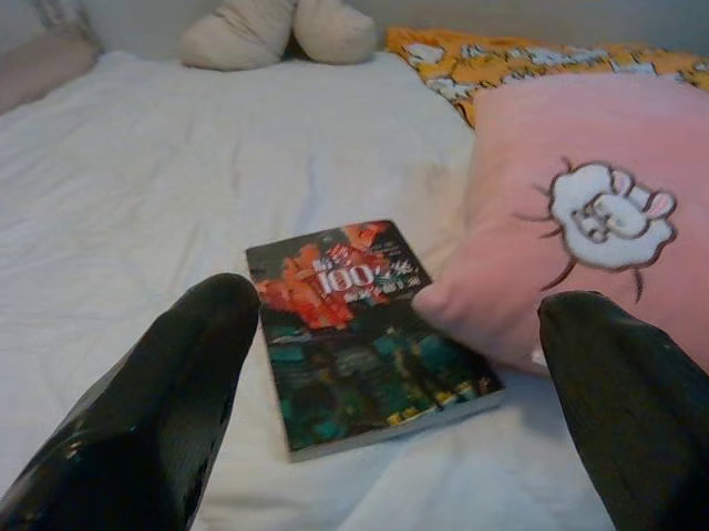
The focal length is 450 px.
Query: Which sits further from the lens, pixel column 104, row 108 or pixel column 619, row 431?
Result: Pixel column 104, row 108, by depth.
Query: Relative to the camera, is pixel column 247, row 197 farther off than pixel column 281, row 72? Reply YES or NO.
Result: NO.
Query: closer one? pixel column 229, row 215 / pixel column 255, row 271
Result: Pixel column 255, row 271, I think.
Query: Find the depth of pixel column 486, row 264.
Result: The depth is 27.1 centimetres.
